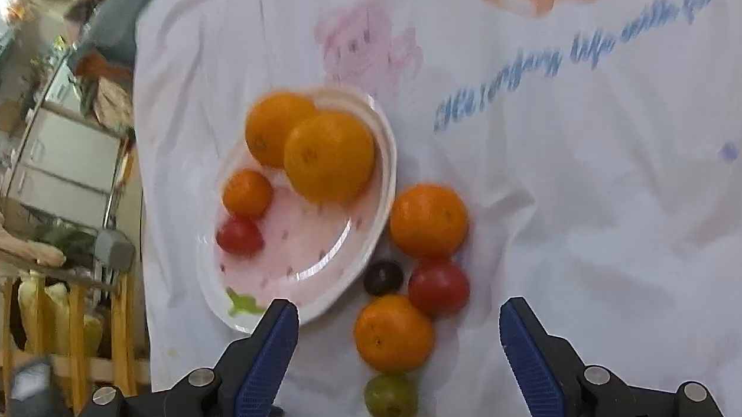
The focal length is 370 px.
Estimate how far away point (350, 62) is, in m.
0.29
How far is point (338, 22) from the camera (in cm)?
31.2
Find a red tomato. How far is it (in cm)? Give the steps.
Pixel: (437, 288)
Opposite edges: (407, 288), (469, 288)
Size in the image = 469 - 407 = 62 px
True size ≈ 3.3 cm
Distance = focal length * true size / size in the image = 370 * 3.3 / 62 = 19.7 cm
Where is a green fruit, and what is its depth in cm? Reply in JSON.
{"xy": [388, 395], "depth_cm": 17.6}
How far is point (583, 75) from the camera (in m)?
0.18
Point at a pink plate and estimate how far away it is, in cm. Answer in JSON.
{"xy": [319, 248], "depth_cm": 25.4}
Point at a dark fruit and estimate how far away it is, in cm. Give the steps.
Pixel: (384, 275)
Opposite edges: (363, 282), (403, 272)
Size in the image = sqrt((403 - 363)^2 + (282 - 272)^2) = 41 px
True size ≈ 2.4 cm
Distance = focal length * true size / size in the image = 370 * 2.4 / 41 = 21.7 cm
